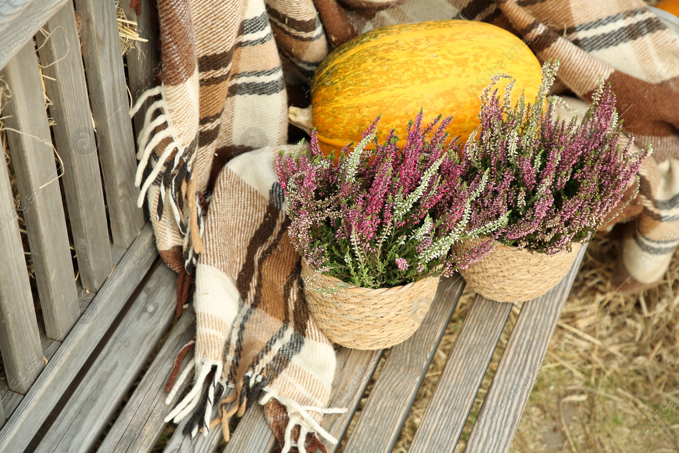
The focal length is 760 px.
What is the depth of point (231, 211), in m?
0.95
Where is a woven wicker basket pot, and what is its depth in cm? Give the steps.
Location: (366, 310)
Edge pixels: (307, 304), (425, 313)
Apparent size = sqrt((425 - 307)^2 + (313 - 304)^2) = 118 px
Physical size ≈ 13.2 cm
Distance from the camera = focal length * physical size / apparent size = 760 * 13.2 / 118 = 85.0 cm
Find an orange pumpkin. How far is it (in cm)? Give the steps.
Location: (415, 77)
Edge pixels: (313, 102), (531, 53)
Apparent size = sqrt((531 - 313)^2 + (102 - 53)^2) = 223 px
Physical size ≈ 27.7 cm
Distance from the camera = focal length * physical size / apparent size = 760 * 27.7 / 223 = 94.4 cm
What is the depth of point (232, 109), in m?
0.98
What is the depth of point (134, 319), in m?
0.93
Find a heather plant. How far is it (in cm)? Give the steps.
Location: (384, 207)
Edge pixels: (288, 205), (504, 213)
Apparent size = sqrt((504 - 288)^2 + (213 - 205)^2) = 216 px
Physical size ≈ 22.7 cm
Distance from the camera = focal length * physical size / apparent size = 760 * 22.7 / 216 = 79.9 cm
